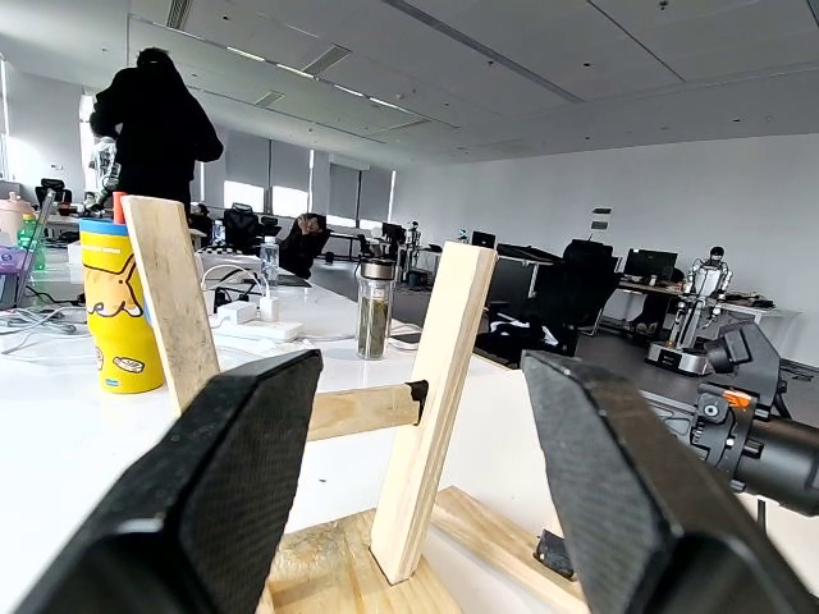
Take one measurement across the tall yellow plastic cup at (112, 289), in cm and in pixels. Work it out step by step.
Actual size: about 20.8 cm
Edge pixels: (97, 221), (135, 393)
Size in pixels = sqrt((135 - 97)^2 + (393 - 221)^2) = 176 px
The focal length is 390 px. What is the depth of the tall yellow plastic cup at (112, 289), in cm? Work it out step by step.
Depth = focal length * actual size / size in pixels = 390 * 20.8 / 176 = 46.1 cm
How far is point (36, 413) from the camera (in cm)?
41.2
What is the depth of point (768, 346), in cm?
22.8
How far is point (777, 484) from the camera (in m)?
0.211
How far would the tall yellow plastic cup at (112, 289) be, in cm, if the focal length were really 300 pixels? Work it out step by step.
Depth = focal length * actual size / size in pixels = 300 * 20.8 / 176 = 35.5 cm
